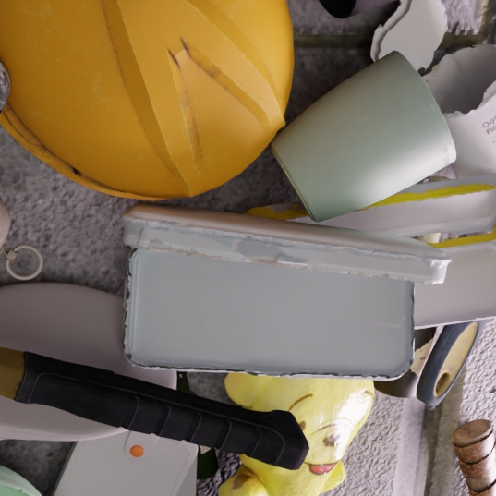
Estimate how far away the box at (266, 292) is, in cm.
56.5
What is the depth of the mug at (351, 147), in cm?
58.2
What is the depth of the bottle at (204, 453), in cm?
67.6
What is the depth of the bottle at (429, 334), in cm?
69.4
